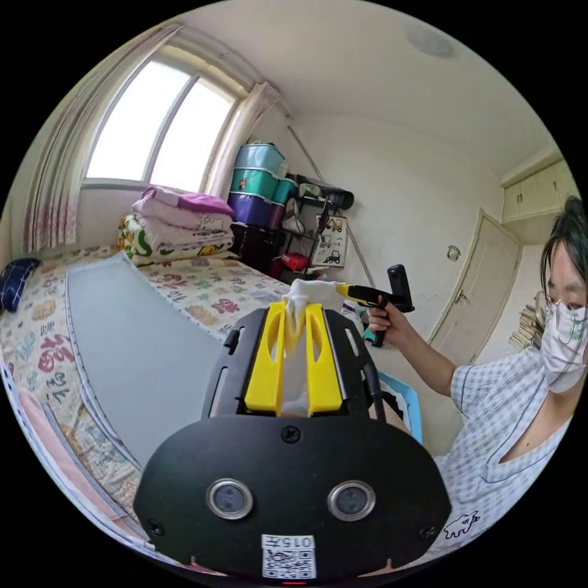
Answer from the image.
More than 7 feet between the camera and the spot at pixel 410,405?
no
Is the spot at pixel 160,231 more distant from the camera than 6.4 feet?
no
Please tell me the depth of the spot at pixel 191,256 as seen from the camera. Answer in feet.
4.3 feet
Find the depth of the spot at pixel 381,237. Answer in feet.
7.2 feet
Estimate depth: the spot at pixel 331,182. Answer in feet.
7.4 feet
So how far away from us is the spot at pixel 423,209 in this picture, in feet?
6.1 feet
Find the distance between the spot at pixel 348,261 and the camera. Answer in feet.
8.0 feet
